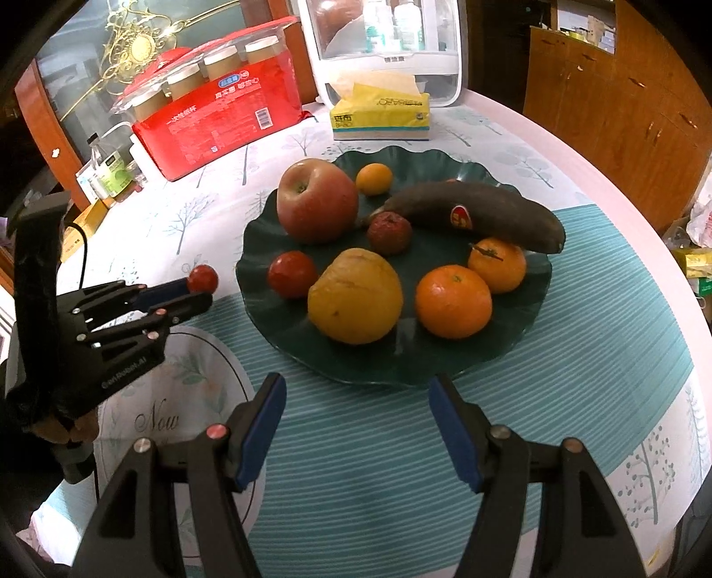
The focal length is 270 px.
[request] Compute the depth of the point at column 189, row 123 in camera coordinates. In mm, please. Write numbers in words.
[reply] Three hundred millimetres
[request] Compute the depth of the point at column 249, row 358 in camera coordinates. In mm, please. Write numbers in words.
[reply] One hundred seventy-nine millimetres
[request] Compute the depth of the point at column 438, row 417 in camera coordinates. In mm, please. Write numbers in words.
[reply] One hundred millimetres
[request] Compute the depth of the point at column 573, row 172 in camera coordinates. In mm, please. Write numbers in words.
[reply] Two hundred fifty-one millimetres
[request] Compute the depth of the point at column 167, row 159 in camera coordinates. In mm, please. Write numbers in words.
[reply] Three hundred thirty-two millimetres
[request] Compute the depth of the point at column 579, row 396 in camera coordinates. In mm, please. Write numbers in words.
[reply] One hundred twenty-nine millimetres
